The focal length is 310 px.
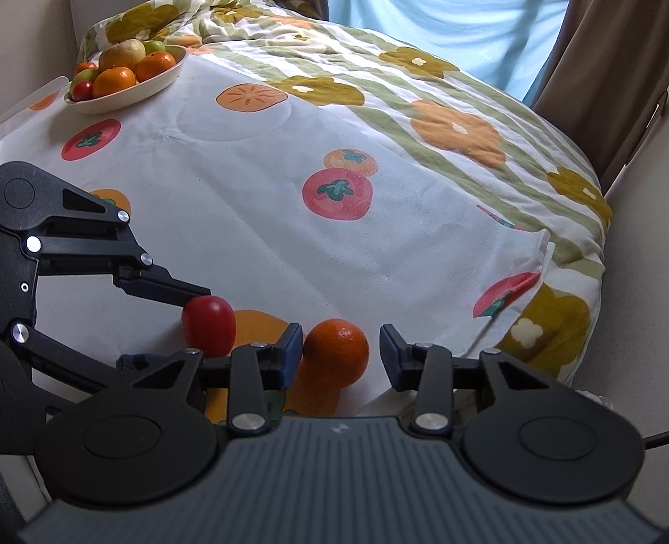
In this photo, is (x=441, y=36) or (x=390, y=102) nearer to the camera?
(x=390, y=102)

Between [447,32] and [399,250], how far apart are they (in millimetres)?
1494

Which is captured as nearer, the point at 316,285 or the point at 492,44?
the point at 316,285

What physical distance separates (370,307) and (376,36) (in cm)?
130.5

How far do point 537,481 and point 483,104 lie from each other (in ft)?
3.437

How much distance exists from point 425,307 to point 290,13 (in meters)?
1.574

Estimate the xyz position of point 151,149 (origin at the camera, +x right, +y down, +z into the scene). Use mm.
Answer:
(-188, -108, 259)

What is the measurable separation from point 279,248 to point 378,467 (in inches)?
7.21

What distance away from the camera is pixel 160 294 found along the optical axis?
0.476 ft

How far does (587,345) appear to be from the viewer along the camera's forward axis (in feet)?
1.348

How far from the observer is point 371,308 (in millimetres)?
198

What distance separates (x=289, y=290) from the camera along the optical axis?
0.197 meters

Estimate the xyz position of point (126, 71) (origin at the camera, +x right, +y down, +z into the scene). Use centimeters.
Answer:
(-26.6, -23.3, 27.0)

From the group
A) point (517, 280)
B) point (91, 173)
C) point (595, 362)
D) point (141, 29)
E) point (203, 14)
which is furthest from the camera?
point (203, 14)

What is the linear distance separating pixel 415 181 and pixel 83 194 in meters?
0.261

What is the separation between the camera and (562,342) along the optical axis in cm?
38.7

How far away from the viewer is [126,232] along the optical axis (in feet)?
0.448

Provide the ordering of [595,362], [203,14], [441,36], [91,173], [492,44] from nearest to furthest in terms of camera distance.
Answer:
[91,173], [595,362], [203,14], [492,44], [441,36]

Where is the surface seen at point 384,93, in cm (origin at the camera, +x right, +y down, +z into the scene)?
(12.5, -44.2, 75.7)

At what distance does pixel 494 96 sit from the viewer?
2.897 feet

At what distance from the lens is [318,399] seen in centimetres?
15.7

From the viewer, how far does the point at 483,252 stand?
0.238 metres

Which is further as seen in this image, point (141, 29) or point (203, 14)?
point (203, 14)
